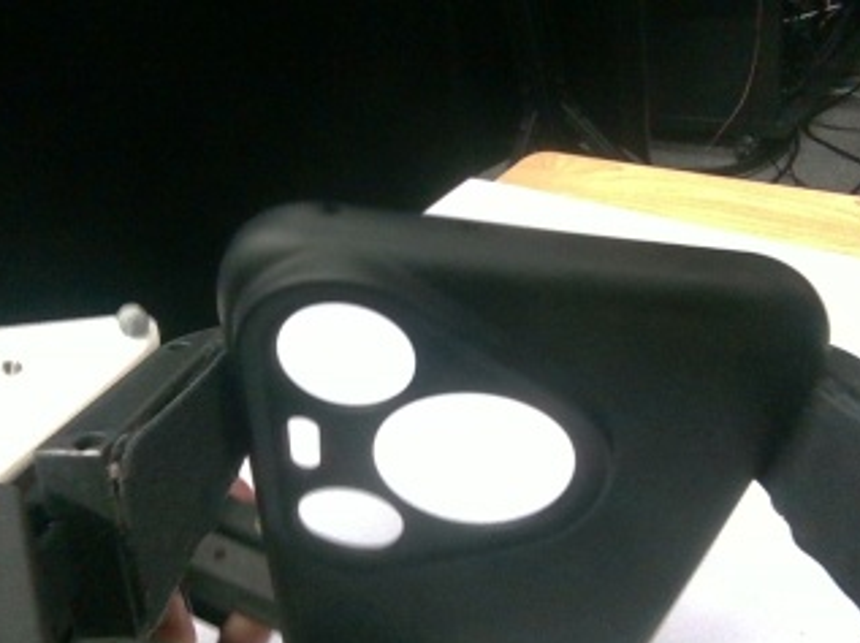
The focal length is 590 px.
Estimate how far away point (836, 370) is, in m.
0.079
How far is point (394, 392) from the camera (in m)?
0.080
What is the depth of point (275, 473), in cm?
8.8
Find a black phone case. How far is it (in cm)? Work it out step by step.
Pixel: (652, 340)
Opposite edges: (250, 427), (788, 427)
Size in the image = 788 - 250 = 538 px
Real size ≈ 7.6 cm
Distance = focal length * real size / size in the image = 590 * 7.6 / 538 = 8.3 cm
